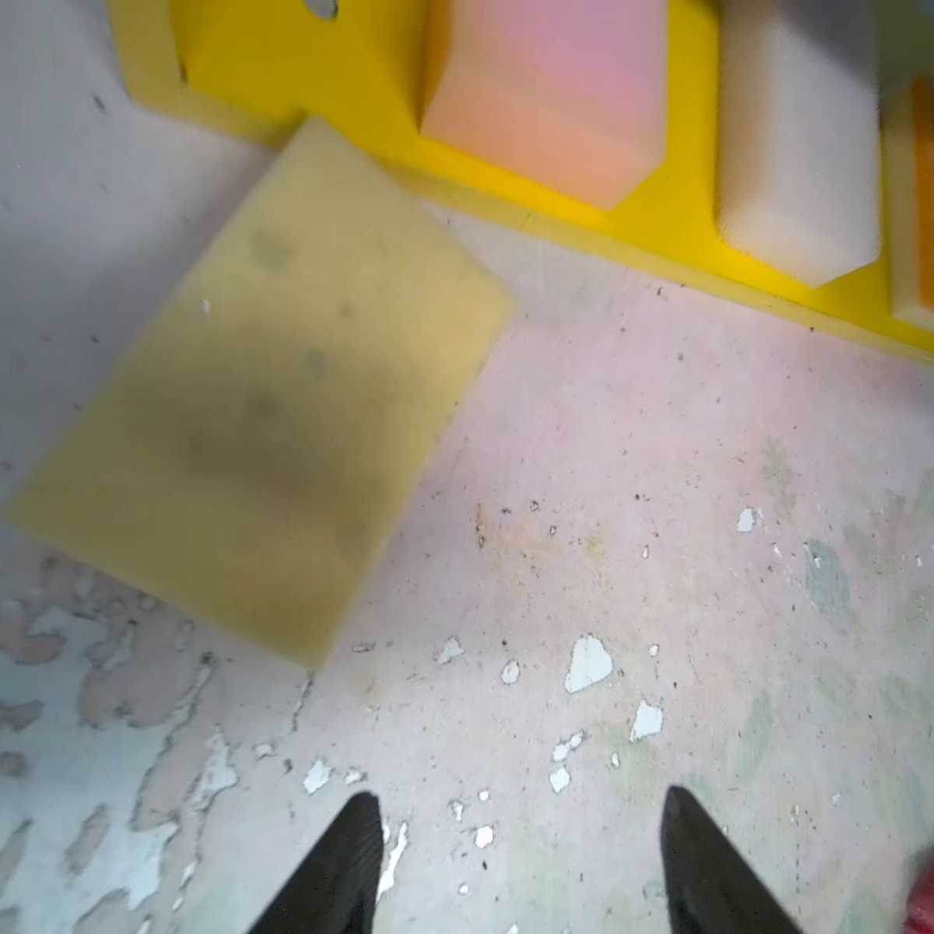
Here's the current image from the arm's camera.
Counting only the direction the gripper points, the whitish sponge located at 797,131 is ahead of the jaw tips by 17.6 centimeters.
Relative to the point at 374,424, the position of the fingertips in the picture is lower.
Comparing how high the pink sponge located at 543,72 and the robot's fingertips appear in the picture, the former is higher.
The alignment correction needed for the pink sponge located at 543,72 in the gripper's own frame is 1.0 centimeters right and 12.3 centimeters up.
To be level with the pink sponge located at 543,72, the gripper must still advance 11.5 centimeters.
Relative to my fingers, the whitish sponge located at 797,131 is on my right.
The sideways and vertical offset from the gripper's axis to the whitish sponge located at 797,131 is 11.0 centimeters right and 11.9 centimeters up.
